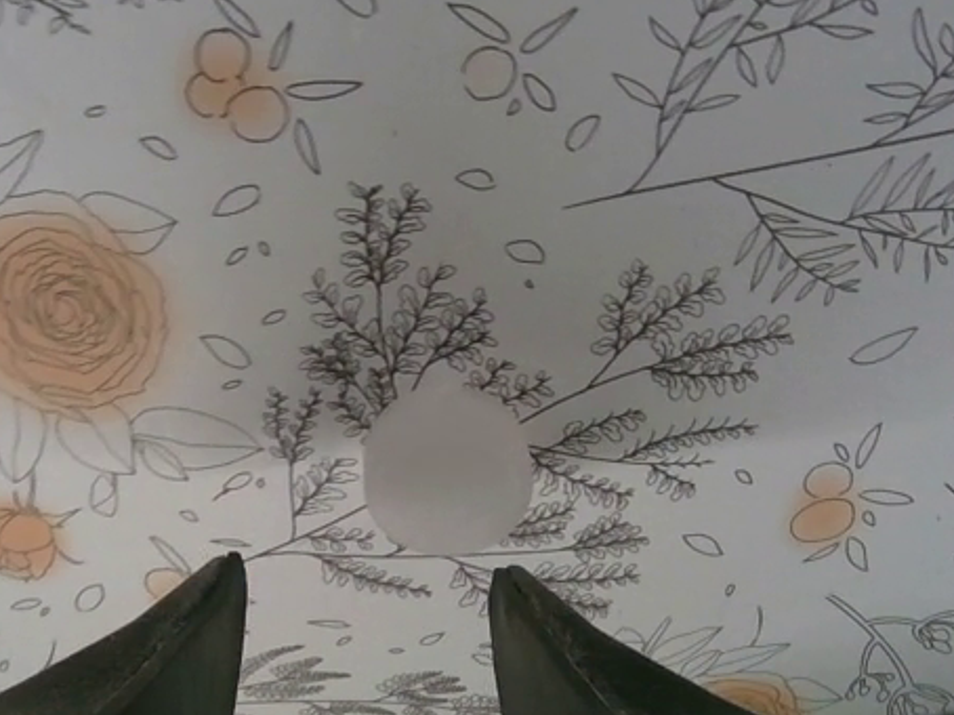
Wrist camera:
Question: How wide should I open the fingers to get around the small round white plastic cap?
Answer: About 1.3 inches

